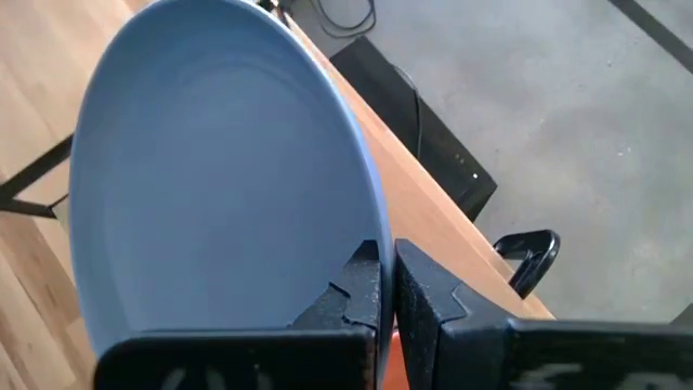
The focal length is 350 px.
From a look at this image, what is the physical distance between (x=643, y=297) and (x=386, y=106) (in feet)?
3.649

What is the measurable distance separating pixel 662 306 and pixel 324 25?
155.2 cm

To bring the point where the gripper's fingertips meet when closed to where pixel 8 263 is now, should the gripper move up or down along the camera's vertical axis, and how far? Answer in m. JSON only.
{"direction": "down", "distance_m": 0.054}

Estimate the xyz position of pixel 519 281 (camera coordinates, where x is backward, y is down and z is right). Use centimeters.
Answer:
(-32.1, 7.9, 15.2)

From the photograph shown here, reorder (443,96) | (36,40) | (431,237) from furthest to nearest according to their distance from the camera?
(443,96) → (36,40) → (431,237)

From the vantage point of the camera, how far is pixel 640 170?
48.62 inches

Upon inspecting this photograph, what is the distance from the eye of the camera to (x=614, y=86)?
1297mm

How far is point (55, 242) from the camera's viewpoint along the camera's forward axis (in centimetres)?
37.5

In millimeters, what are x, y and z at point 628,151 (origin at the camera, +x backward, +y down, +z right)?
(-1248, -159, 988)

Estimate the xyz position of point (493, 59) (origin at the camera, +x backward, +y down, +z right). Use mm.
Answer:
(-1329, -519, 532)

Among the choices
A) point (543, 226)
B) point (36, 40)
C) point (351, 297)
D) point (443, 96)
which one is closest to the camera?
point (351, 297)

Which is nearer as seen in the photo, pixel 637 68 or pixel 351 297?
pixel 351 297

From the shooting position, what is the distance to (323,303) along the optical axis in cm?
6.6

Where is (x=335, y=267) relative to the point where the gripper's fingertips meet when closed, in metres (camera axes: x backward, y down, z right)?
(-0.014, 0.007, -0.017)

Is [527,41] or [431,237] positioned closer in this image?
[431,237]

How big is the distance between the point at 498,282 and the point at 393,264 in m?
0.147

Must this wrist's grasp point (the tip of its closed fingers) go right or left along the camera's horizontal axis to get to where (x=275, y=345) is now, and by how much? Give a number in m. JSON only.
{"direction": "left", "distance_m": 0.018}

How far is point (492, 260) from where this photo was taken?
1.146 feet

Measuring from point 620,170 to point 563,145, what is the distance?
215mm

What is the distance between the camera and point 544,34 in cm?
134.5

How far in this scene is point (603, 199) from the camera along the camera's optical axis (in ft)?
3.992

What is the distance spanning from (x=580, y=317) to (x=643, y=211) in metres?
0.438

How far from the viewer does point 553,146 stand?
1.257 m

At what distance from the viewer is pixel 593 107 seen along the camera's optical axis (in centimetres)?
128.2

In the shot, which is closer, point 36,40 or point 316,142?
point 316,142

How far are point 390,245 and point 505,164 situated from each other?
4.183 ft

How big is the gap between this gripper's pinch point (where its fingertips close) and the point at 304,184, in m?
0.040
